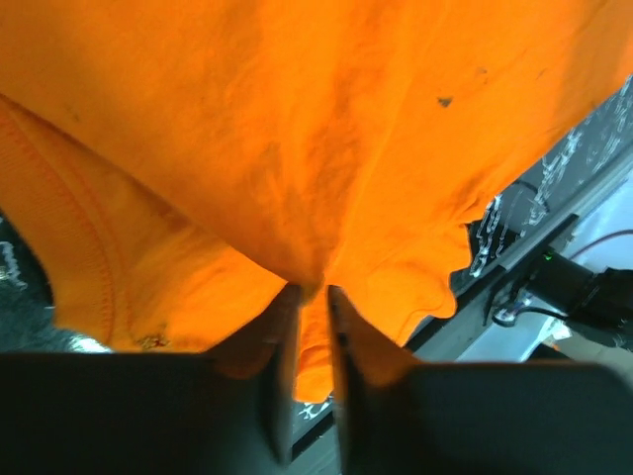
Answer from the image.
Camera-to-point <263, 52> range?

12.3 cm

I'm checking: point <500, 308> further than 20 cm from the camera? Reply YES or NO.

YES

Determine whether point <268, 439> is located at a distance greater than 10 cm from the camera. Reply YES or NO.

NO

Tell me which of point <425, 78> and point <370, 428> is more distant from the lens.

point <425, 78>

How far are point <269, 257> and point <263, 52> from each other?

7.1 cm

